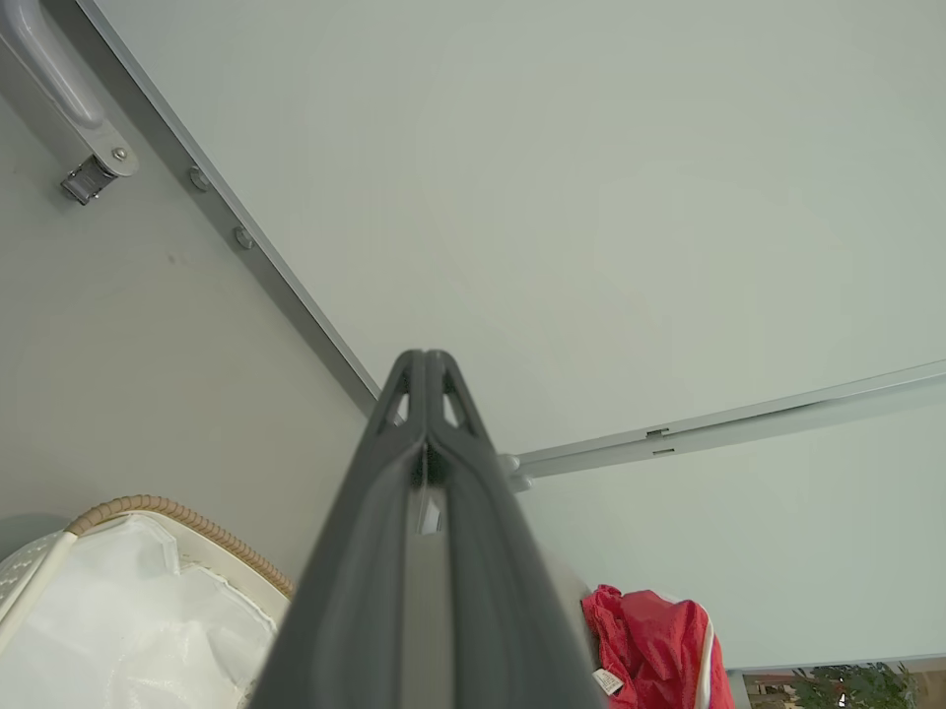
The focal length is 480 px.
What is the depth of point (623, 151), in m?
0.552
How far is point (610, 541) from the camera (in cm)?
102.6
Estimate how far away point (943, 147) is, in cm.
47.8
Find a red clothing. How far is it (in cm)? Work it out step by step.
Position in the image: (652, 631)
Endpoints: (599, 646), (719, 646)
Apparent size = 719 − 599 = 120 px
Real size ≈ 12.9 cm
Distance = focal length × real size ÷ apparent size = 480 × 12.9 ÷ 120 = 51.6 cm
